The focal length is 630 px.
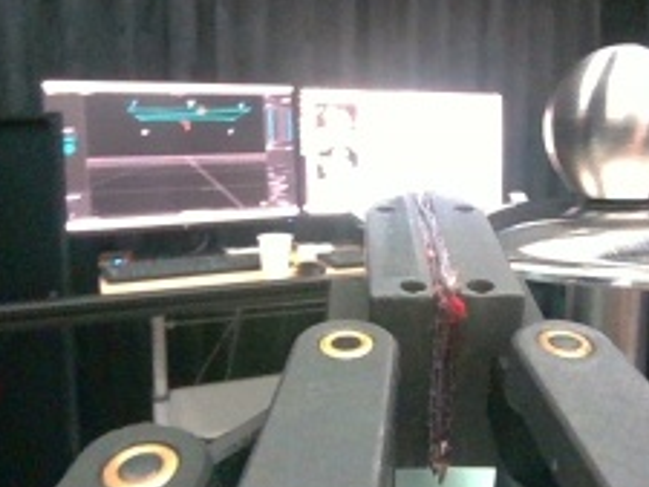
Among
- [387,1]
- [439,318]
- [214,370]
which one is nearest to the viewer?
[439,318]

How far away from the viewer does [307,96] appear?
163.2 centimetres

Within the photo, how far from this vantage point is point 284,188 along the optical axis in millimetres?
1642

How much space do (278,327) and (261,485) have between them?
192.3cm

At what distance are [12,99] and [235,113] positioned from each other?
66.2 cm

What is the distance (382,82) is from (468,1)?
1.515 ft

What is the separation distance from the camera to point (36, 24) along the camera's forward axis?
177.9cm

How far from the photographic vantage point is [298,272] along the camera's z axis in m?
1.39

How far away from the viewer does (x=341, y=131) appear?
1.67m

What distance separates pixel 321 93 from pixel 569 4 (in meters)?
1.31

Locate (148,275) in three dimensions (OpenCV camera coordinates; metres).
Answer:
(-0.375, 0.067, 1.373)

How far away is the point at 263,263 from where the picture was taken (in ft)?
4.46

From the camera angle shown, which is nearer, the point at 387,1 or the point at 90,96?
the point at 90,96

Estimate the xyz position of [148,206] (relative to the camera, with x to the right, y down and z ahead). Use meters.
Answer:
(-0.419, -0.091, 1.528)

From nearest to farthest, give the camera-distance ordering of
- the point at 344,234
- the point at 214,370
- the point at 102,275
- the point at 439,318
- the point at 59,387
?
1. the point at 439,318
2. the point at 102,275
3. the point at 59,387
4. the point at 344,234
5. the point at 214,370

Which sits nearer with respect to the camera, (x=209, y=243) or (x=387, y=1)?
(x=209, y=243)

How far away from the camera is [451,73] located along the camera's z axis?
87.05 inches

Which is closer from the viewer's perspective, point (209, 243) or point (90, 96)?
point (90, 96)

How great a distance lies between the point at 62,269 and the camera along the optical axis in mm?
1468

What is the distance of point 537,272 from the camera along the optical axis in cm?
11.3

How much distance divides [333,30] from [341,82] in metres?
0.17

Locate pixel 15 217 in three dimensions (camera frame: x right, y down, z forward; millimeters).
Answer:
(-726, -62, 1517)

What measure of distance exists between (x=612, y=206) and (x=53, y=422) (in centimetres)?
169.6
